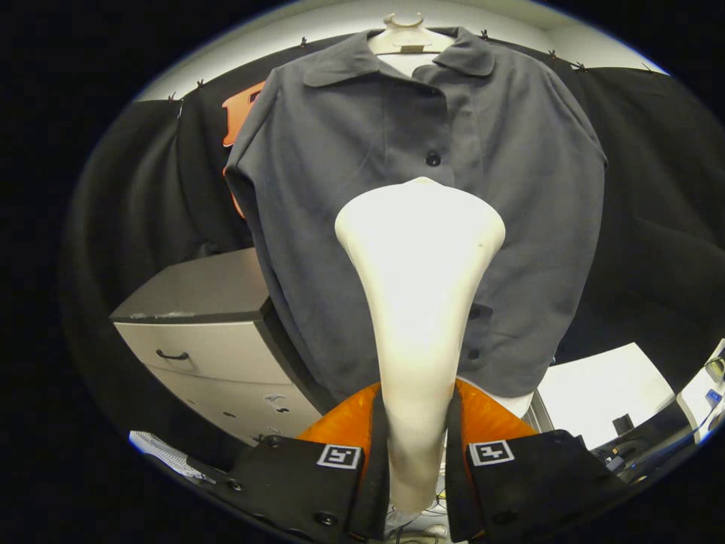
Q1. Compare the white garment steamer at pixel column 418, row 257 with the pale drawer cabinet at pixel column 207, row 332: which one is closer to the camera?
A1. white garment steamer

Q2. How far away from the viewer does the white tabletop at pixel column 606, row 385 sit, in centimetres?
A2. 42.2

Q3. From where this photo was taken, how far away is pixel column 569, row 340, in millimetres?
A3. 970

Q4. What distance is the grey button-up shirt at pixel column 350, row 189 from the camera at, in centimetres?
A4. 25.1

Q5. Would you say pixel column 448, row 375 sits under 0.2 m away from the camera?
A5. Yes

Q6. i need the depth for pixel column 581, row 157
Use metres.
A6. 0.176

